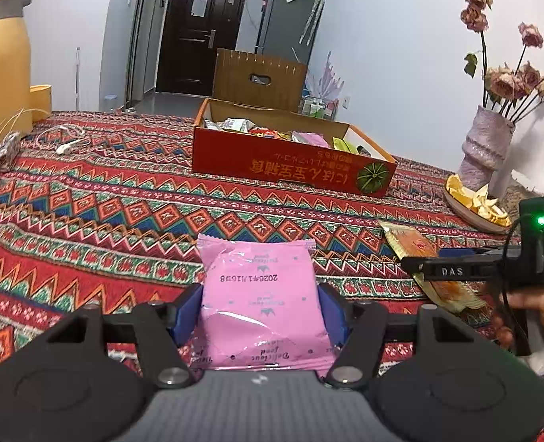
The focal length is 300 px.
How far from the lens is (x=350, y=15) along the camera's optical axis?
1810 mm

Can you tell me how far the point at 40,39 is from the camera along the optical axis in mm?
1755

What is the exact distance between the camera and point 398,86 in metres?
1.287

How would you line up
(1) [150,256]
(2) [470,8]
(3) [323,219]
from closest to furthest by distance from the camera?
(1) [150,256], (3) [323,219], (2) [470,8]

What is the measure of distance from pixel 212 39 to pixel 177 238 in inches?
188.28

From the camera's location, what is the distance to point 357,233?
1.242 feet

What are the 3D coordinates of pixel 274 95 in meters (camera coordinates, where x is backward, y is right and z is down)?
(-1.203, 0.013, -0.541)

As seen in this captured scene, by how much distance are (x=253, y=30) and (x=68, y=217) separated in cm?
480.8

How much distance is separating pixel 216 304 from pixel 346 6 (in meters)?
2.562

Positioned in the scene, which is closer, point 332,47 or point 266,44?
point 332,47

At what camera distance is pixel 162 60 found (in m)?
4.041

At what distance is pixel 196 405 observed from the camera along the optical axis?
0.161ft

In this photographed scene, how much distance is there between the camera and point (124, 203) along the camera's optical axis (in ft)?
1.058

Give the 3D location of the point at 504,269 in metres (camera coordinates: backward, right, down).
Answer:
(-0.205, 0.211, 0.044)

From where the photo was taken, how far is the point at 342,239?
1.183 feet

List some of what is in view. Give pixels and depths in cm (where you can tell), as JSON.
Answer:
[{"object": "pink snack packet", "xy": [260, 301], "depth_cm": 13.2}, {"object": "yellow cup", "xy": [41, 101], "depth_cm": 49.5}, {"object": "yellow thermos", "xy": [2, 59]}, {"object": "red cardboard box", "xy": [288, 166], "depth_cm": 43.9}]

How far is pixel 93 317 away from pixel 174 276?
17.5 cm

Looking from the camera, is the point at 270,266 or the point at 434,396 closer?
the point at 434,396
